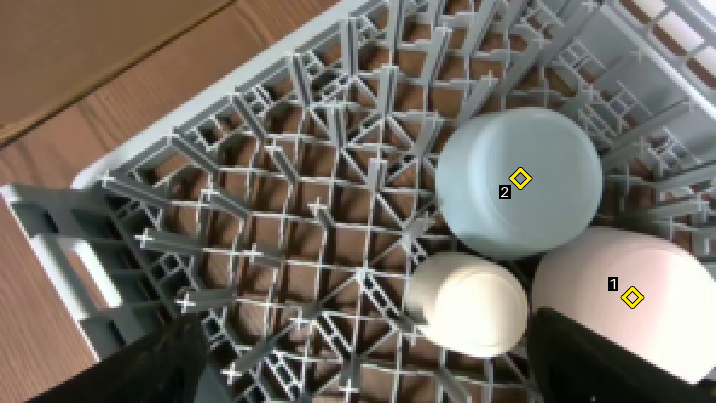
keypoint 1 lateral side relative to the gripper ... right
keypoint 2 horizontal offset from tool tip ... 11.0 cm to the right
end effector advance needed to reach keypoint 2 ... 15.9 cm
